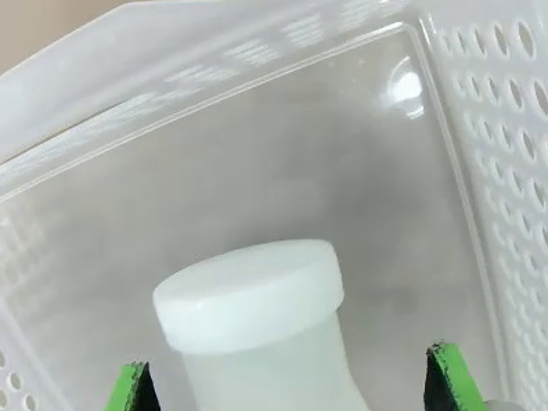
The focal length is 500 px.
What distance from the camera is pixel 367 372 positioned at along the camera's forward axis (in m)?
0.180

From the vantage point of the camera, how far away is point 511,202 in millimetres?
134

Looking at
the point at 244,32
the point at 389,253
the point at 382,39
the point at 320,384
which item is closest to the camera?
the point at 244,32

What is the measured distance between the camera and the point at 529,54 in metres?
0.090

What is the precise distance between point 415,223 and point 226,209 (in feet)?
0.205

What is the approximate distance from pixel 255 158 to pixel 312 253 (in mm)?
41

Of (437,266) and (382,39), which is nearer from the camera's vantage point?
(382,39)

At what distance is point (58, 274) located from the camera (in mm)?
174

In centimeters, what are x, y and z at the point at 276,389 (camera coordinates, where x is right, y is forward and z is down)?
(0.1, 12.0, 4.6)

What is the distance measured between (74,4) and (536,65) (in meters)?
0.135

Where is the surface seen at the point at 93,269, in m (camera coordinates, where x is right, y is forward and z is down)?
(-0.065, 0.172, 0.023)

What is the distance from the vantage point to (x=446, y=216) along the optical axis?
0.523ft

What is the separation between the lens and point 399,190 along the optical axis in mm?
158

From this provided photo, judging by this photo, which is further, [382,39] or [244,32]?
[382,39]

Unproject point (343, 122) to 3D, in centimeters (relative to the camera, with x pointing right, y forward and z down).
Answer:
(2.1, 15.2, -2.6)

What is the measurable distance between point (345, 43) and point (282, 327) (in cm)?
8.4

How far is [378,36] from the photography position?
0.471 feet

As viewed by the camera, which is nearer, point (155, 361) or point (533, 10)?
point (533, 10)

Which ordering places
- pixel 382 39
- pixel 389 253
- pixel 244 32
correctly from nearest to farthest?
pixel 244 32 < pixel 382 39 < pixel 389 253

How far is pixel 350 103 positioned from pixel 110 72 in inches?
3.48

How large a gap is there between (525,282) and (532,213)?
3.3 centimetres

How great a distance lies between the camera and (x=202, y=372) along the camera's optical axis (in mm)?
123

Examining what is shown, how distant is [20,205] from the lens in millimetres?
166
